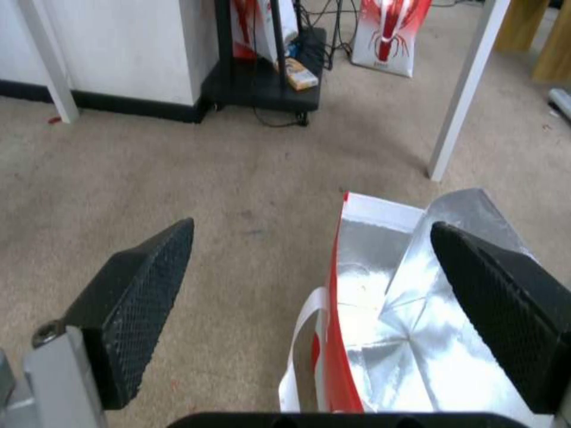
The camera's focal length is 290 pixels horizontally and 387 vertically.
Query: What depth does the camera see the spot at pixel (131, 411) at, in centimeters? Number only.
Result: 44.9
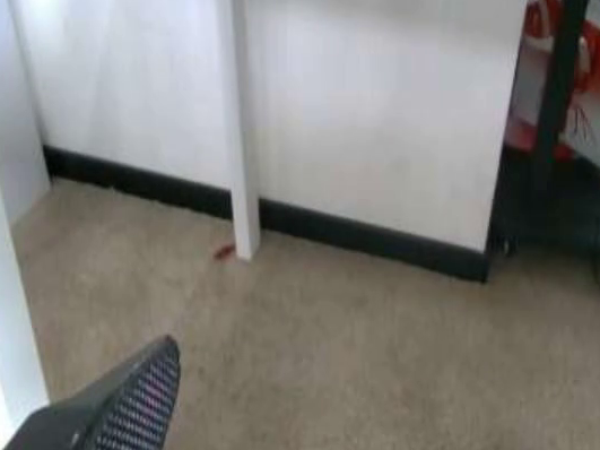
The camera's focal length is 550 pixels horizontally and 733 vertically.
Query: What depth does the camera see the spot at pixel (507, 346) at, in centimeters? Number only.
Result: 85.0
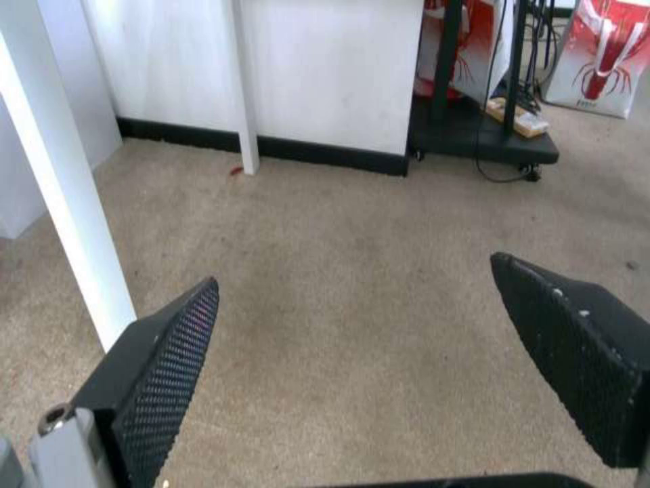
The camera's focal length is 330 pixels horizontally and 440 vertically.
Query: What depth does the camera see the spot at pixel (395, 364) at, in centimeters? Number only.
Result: 54.5
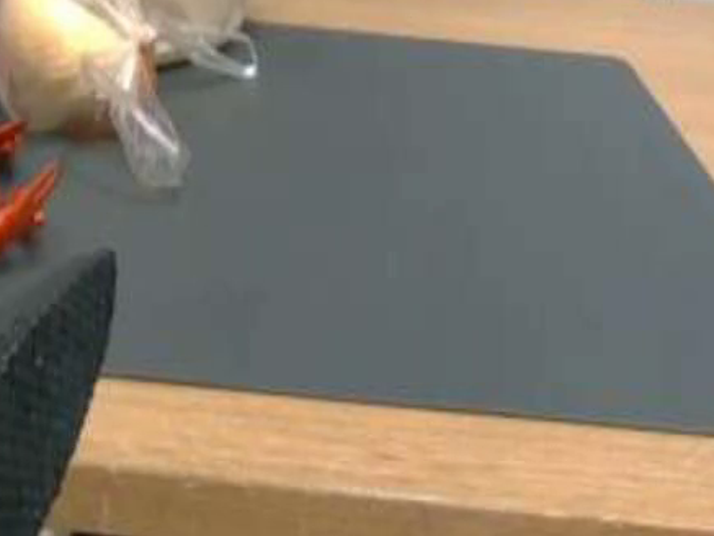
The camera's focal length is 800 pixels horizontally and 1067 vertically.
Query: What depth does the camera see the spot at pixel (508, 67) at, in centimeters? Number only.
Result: 55.9
